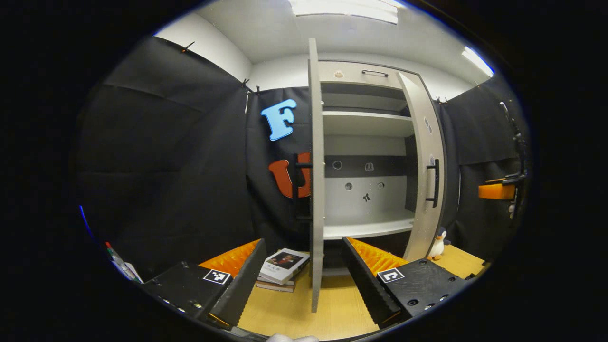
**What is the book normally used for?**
Reading

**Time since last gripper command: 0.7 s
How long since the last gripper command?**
The last gripper command was 0.7 s ago.

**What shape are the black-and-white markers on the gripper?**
Square

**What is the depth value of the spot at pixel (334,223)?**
56.2 cm

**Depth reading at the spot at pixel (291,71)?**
122.1 cm

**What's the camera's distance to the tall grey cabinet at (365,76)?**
40.9 cm

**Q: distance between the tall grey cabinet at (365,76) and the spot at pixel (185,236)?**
106.6 cm

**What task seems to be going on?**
Opening or closing a cabinet door

